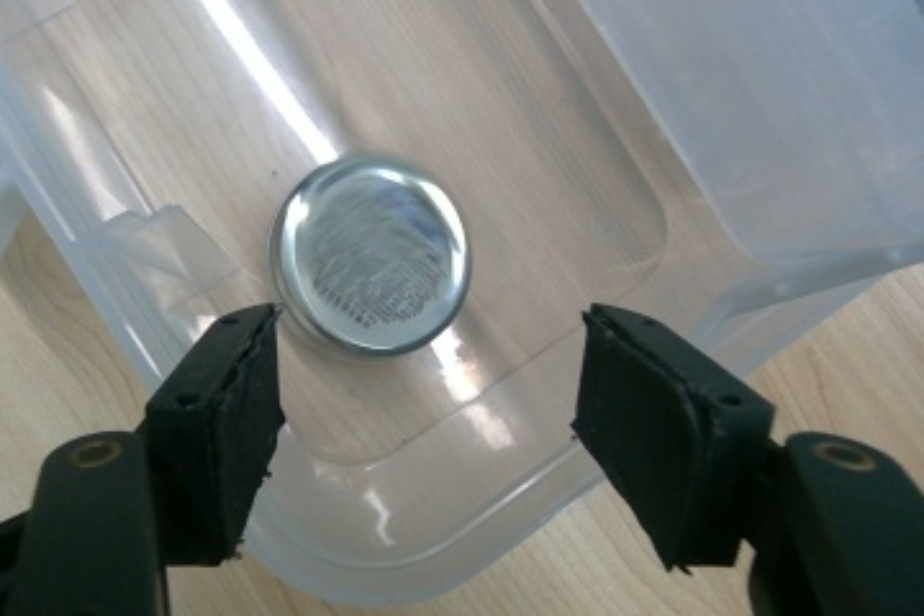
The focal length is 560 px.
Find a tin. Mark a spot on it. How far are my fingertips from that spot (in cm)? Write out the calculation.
Where the fingertips would meet: pixel (428, 340), depth ≈ 11.2 cm
Tin: pixel (376, 257), depth ≈ 20.1 cm
Forward = object depth - fingertip depth = 20.1 - 11.2 = 8.9 cm
Right of the fingertips ≈ -1.2 cm
Down from the fingertips ≈ -2.4 cm
Straight-line distance = √(forward² + right² + down²) = √(8.9² + (-1.2)² + (-2.4)²) = 9.3 cm
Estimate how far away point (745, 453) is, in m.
0.068
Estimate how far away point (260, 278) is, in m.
0.213
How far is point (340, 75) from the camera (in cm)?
22.2
